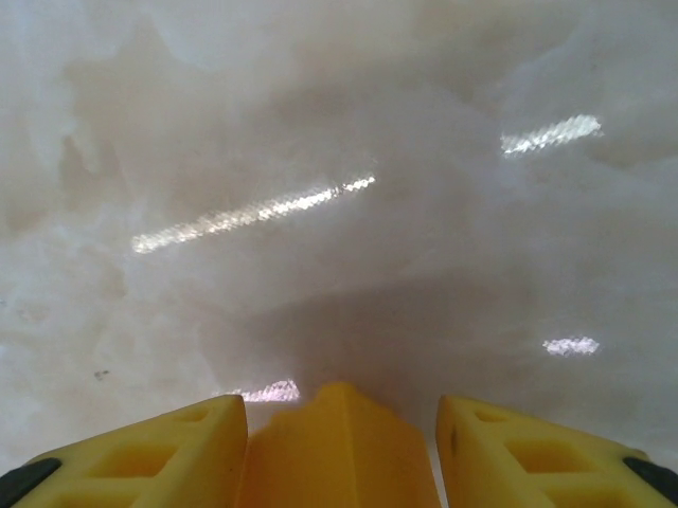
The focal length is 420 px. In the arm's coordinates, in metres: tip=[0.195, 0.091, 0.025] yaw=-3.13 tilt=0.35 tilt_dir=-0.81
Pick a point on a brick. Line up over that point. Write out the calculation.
Brick: at (336, 454)
Spot straight below the gripper: (341, 415)
Error right in the picture ≈ 0.002 m
Error up in the picture ≈ 0.001 m
Picture right, in the arm's axes = (cos(yaw), sin(yaw)) = (cos(-3.13), sin(-3.13)) = (-1.000, -0.012)
Picture up, in the arm's axes = (-sin(yaw), cos(yaw)) = (0.012, -1.000)
Move = error right × picture right + error up × picture up = 0.002 × (-1.000, -0.012) + 0.001 × (0.012, -1.000) = (-0.002, -0.001) m
New position = tip + move = (0.195, 0.091) + (-0.002, -0.001) = (0.193, 0.090) m
Length of the move = √((-0.002)² + (-0.001)²) = 0.002 m
Lined up to begin with (within 0.02 m)? 0.002 < 0.02, so yes
